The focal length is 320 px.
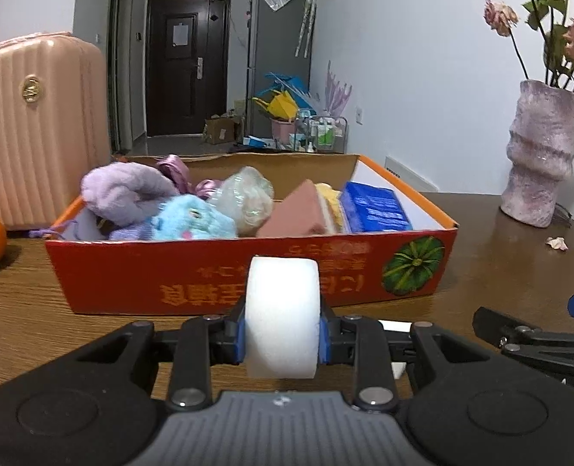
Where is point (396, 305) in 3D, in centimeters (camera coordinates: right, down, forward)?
(9.5, 6.3, 26.4)

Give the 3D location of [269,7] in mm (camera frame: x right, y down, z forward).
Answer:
(-149, -1961, 2299)

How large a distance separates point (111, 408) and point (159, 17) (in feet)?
15.897

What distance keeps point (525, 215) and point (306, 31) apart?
2.689 meters

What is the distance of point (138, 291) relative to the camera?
21.6 centimetres

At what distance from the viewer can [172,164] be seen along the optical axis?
1.115 ft

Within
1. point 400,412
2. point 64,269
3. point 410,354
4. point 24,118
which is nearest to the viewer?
point 400,412

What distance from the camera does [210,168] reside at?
411 millimetres

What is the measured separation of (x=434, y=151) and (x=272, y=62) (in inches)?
79.55

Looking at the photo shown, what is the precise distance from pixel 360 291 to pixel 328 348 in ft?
0.525

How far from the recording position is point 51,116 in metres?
0.255

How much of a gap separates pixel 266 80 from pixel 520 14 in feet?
7.593

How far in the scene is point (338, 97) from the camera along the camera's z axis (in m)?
2.016

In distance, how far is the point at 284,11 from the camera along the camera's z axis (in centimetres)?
234.2

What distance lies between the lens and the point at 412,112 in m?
1.188

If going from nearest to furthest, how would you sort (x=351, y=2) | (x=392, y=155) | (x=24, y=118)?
(x=24, y=118)
(x=392, y=155)
(x=351, y=2)

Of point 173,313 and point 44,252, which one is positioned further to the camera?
point 44,252

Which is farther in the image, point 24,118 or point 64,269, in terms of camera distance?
point 24,118

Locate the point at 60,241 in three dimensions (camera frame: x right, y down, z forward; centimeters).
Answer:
(-15.9, 0.7, 18.6)

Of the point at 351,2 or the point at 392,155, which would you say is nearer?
the point at 392,155

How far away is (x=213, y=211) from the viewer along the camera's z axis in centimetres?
27.8

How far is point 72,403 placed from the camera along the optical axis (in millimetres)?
48

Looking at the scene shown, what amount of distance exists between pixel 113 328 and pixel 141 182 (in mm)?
130
